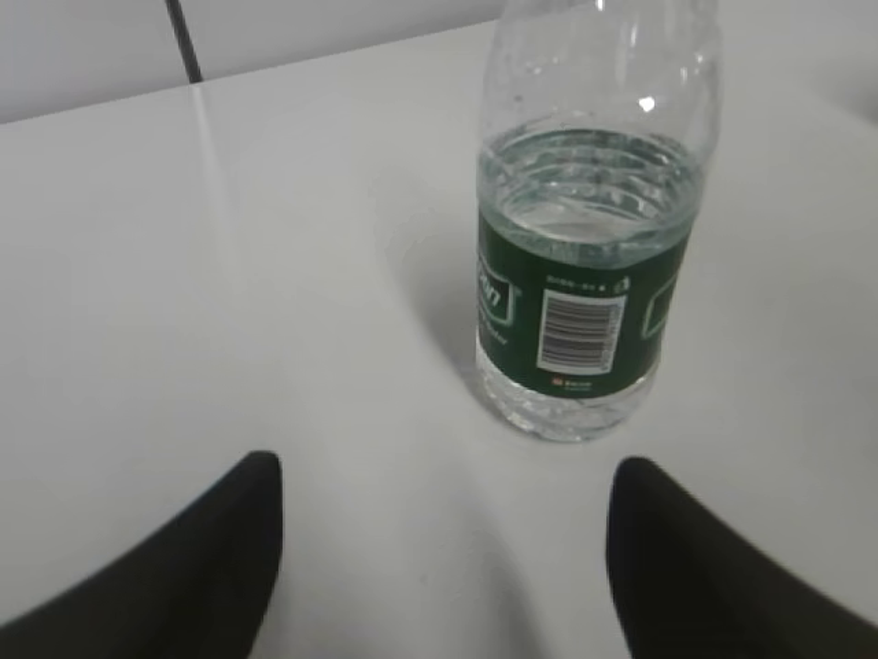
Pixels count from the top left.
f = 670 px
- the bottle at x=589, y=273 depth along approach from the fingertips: 2 in
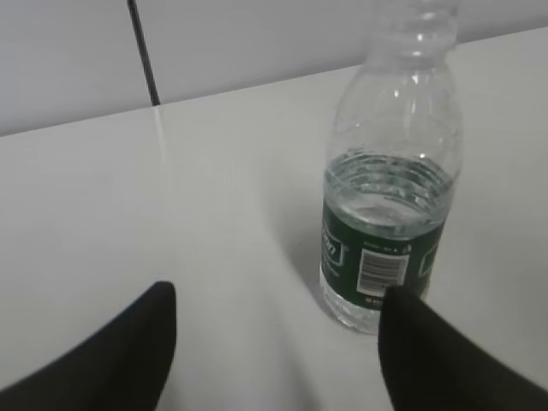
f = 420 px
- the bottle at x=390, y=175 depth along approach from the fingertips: 3 in
